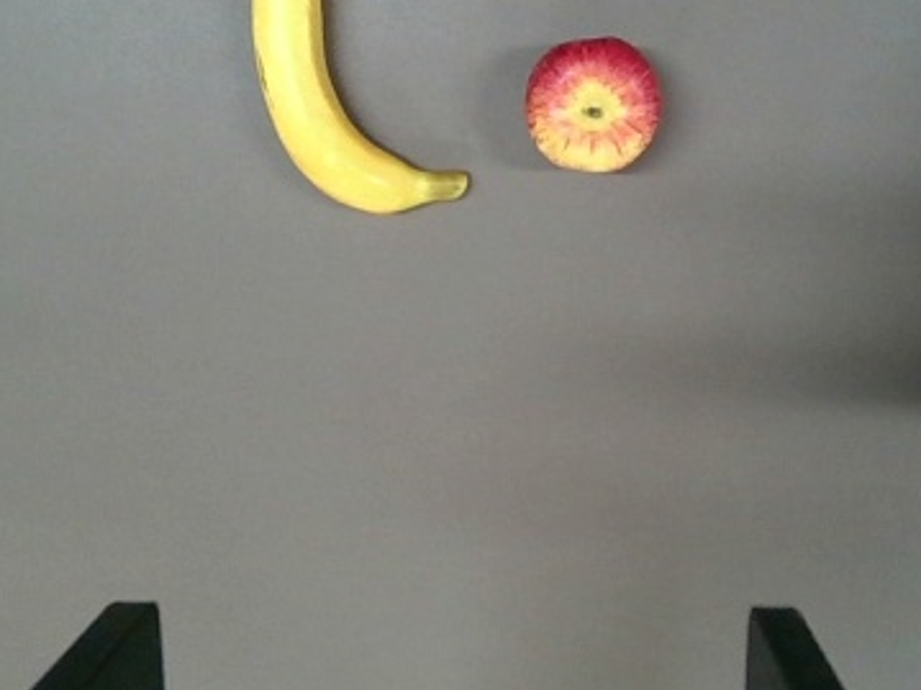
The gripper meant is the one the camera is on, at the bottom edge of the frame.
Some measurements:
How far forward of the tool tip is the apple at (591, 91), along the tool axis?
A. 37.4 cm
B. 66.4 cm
A.
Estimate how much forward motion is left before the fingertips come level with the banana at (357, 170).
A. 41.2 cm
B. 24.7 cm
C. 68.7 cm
A.
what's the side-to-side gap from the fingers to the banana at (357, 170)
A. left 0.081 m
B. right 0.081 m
A.
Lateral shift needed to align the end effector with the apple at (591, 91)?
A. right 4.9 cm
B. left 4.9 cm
A.
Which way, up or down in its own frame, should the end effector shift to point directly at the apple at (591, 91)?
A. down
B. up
B.
